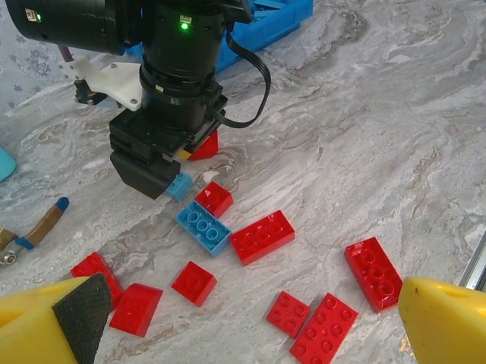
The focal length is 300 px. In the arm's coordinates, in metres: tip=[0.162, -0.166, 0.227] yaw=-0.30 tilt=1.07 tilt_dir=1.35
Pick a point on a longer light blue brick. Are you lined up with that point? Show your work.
Longer light blue brick: at (203, 226)
Spot straight below the gripper: (282, 358)
Offset right in the picture ~ -0.081 m
Offset up in the picture ~ 0.130 m
Picture right, in the arm's axes = (cos(yaw), sin(yaw)) = (cos(-0.30), sin(-0.30)) = (0.955, -0.296)
Picture up, in the arm's axes = (-sin(yaw), cos(yaw)) = (0.296, 0.955)
Move = offset right * picture right + offset up * picture up = -0.081 * (0.955, -0.296) + 0.130 * (0.296, 0.955) = (-0.039, 0.148) m
Target = tip + move = (0.162, -0.166) + (-0.039, 0.148) = (0.123, -0.018) m
Distance to move = sqrt((-0.039)**2 + 0.148**2) = 0.153 m
Lined up (within 0.02 m)? 0.153 >= 0.02, so no
